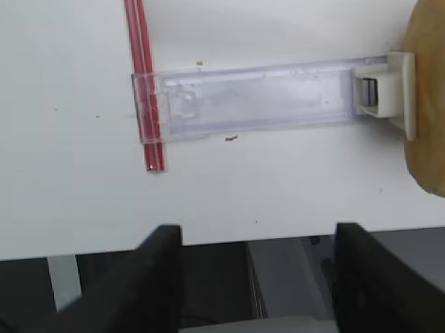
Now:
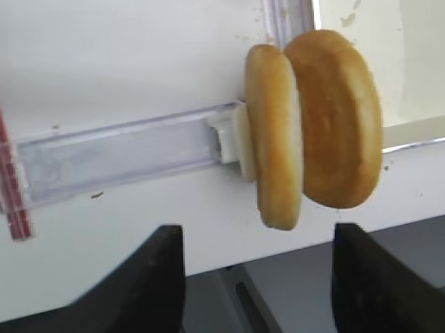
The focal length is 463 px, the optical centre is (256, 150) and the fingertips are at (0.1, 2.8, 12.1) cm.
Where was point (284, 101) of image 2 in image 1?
out of view
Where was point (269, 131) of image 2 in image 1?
out of view
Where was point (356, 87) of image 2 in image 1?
out of view
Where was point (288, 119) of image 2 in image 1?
out of view
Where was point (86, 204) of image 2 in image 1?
[220, 146]
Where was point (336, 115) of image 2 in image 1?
out of view
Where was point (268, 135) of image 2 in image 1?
out of view
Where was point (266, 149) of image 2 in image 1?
out of view
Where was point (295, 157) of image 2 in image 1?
out of view
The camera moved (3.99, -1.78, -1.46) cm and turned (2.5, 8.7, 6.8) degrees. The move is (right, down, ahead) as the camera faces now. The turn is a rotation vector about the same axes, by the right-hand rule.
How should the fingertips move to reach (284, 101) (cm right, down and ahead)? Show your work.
Same point in image 1: out of view, so can't triangulate
Depth ≈ 19.5 cm
Right of the camera = (x - centre x) × depth / focal length = (284 - 256) × 19.5 / 463 = 1.2 cm
Down from the camera = (y - centre y) × depth / focal length = (101 - 150) × 19.5 / 463 = -2.1 cm
From the fingertips = (right, down, depth) - fingertips = (1.2, -2.1, 19.5) - (0.1, 2.8, 12.1) = (1.1, -4.9, 7.4) cm
Would closing now pinch that exact spot? no
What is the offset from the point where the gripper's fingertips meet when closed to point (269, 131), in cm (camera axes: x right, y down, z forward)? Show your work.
Same point in image 1: out of view, so can't triangulate
Depth ≈ 19.6 cm
Right of the camera = (x - centre x) × depth / focal length = (269 - 256) × 19.6 / 463 = 0.6 cm
Down from the camera = (y - centre y) × depth / focal length = (131 - 150) × 19.6 / 463 = -0.8 cm
From the fingertips = (right, down, depth) - fingertips = (0.6, -0.8, 19.6) - (0.1, 2.8, 12.1) = (0.5, -3.6, 7.5) cm
Would closing now pinch that exact spot? no
